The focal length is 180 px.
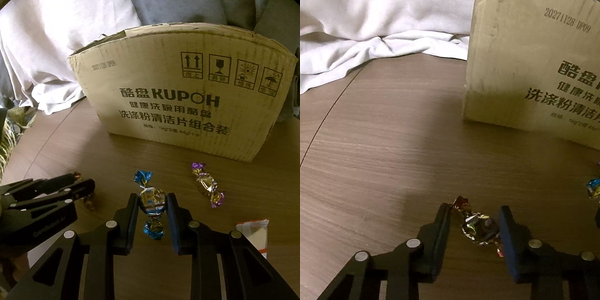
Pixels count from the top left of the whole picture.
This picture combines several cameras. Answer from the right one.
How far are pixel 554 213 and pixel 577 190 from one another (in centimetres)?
3.9

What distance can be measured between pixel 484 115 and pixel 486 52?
6.8cm

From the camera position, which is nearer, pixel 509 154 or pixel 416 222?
pixel 416 222

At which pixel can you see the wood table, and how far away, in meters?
(360, 157), 0.160 meters

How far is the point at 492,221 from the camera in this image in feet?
0.365

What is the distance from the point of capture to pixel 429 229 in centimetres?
8.9

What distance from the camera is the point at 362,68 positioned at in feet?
0.834

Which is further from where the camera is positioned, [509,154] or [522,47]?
[509,154]

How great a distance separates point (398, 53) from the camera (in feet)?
0.858

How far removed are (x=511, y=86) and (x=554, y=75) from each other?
36 millimetres

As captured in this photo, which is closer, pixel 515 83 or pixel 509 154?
pixel 515 83

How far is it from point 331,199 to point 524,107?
7.73 inches

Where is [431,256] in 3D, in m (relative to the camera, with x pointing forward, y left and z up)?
(0.070, 0.010, -0.047)

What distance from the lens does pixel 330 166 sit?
154 millimetres

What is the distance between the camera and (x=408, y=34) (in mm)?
272

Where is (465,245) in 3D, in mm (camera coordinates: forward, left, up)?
(117, -10, -70)

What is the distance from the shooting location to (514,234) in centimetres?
8.0

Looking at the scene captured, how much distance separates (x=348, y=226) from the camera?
0.123 meters
